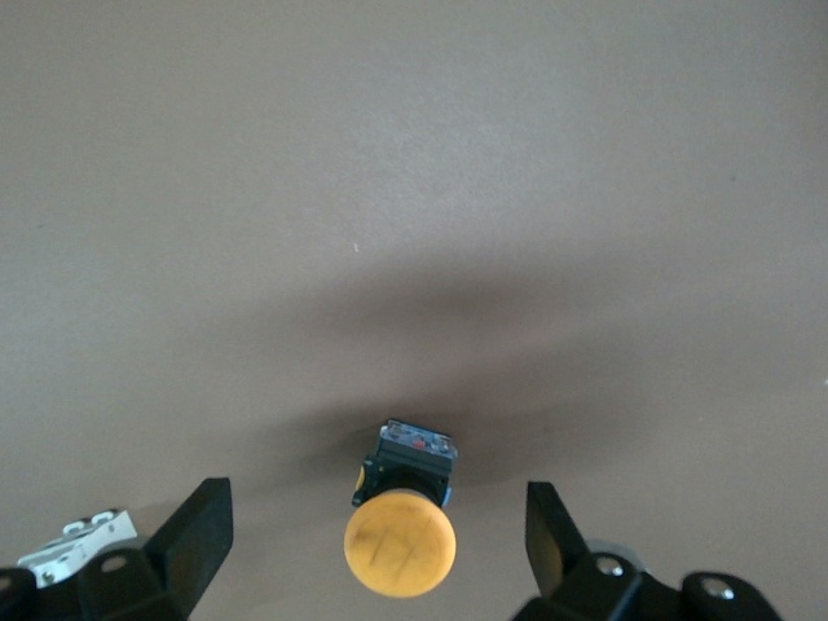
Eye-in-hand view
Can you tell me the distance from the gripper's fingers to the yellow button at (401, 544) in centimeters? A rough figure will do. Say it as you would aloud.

Two centimetres.

